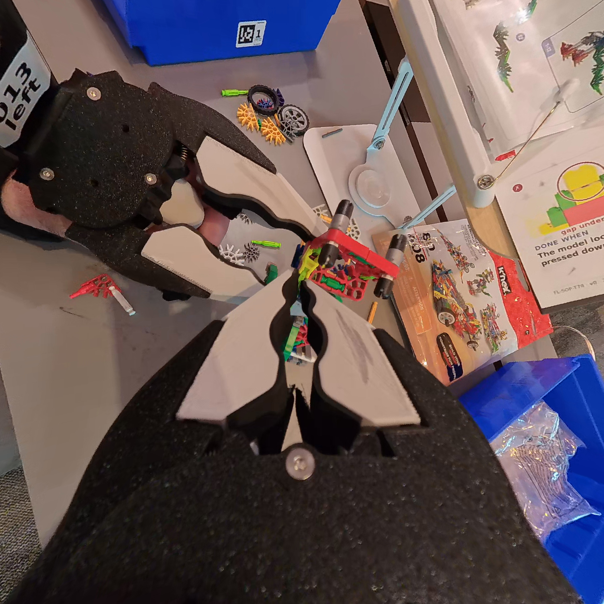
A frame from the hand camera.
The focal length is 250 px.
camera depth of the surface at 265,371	7.6 centimeters
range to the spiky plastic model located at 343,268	15.9 centimeters
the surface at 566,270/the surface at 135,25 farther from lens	The surface at 135,25
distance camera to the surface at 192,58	32.4 centimeters
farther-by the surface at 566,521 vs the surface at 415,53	6.3 centimeters
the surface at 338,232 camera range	12.9 centimeters
